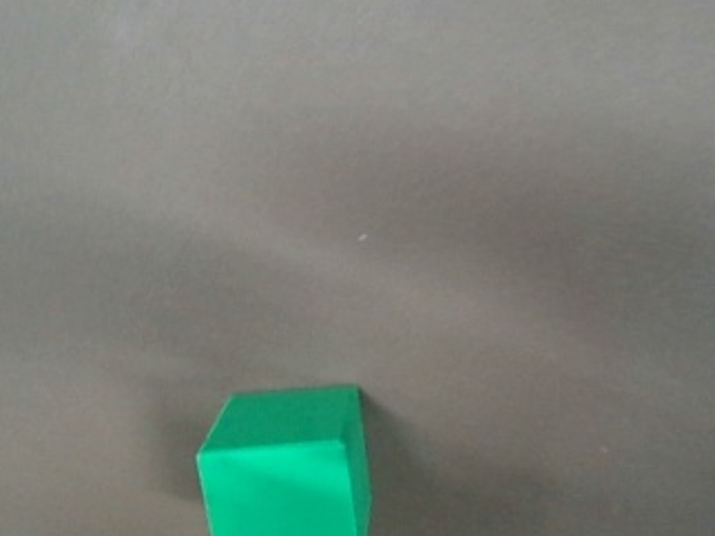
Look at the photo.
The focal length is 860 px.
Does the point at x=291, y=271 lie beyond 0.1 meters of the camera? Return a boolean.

True

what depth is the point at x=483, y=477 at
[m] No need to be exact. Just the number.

0.22

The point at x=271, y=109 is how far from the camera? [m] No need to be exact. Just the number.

0.20

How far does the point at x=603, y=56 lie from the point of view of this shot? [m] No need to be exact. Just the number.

0.19

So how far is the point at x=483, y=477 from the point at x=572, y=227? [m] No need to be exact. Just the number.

0.07

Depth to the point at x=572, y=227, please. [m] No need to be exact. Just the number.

0.20

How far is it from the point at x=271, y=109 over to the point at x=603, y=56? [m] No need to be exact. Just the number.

0.08

